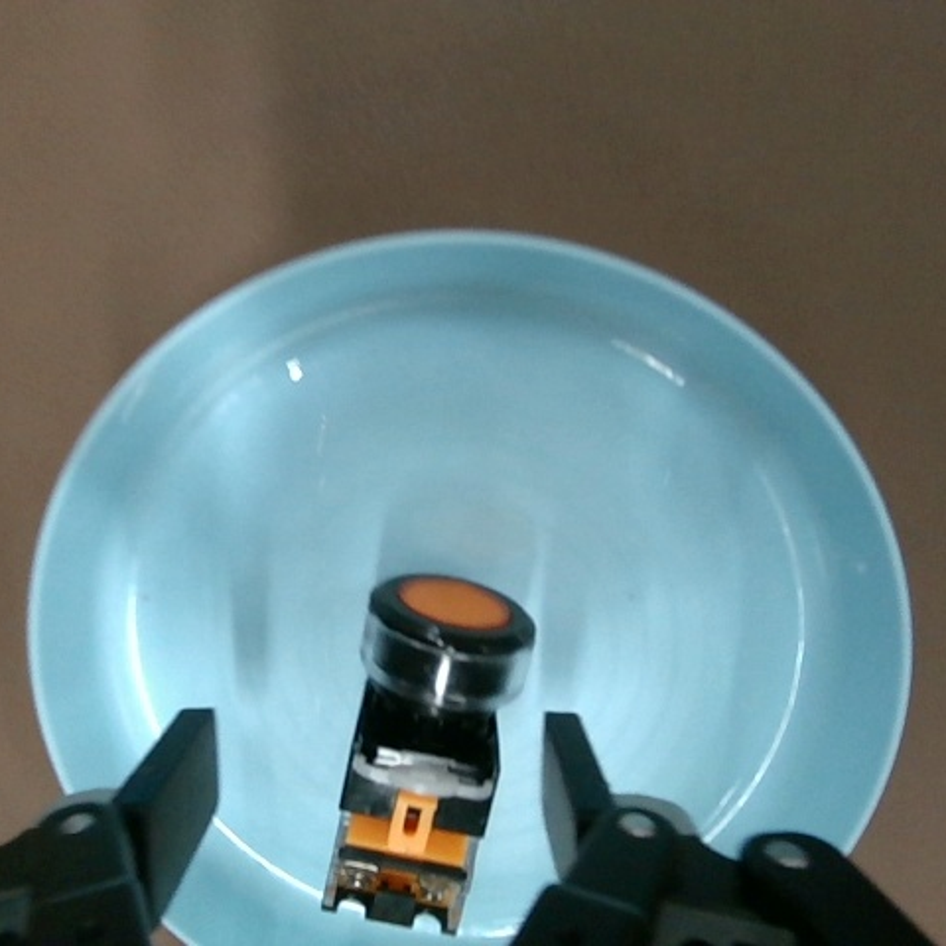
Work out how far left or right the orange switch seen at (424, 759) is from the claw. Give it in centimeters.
Right by 1.0 centimetres
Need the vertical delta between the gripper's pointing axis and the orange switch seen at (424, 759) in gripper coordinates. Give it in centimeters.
Up by 1.2 centimetres
